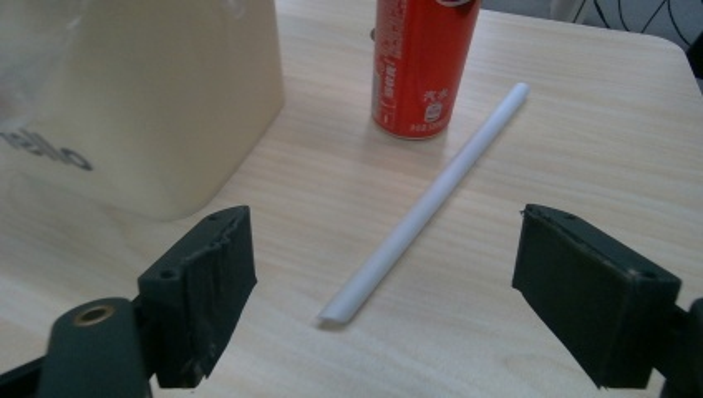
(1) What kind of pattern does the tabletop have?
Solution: Light wood grain
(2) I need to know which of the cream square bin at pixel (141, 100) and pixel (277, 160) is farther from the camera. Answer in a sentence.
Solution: In terms of distance to the camera, between the cream square bin at pixel (141, 100) and pixel (277, 160) the larger belongs to pixel (277, 160).
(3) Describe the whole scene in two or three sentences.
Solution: A robot gripper with dark fingers is open over a light wooden table. A white straw lies diagonally on the table, with a red drink can standing behind it. A cream-coloured container with dark lettering is on the left, and some dark cables show in the background at the top right.
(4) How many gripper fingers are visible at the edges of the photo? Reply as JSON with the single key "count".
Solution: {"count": 2}
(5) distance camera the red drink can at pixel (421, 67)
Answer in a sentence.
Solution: The depth of the red drink can at pixel (421, 67) is 20.1 centimeters.
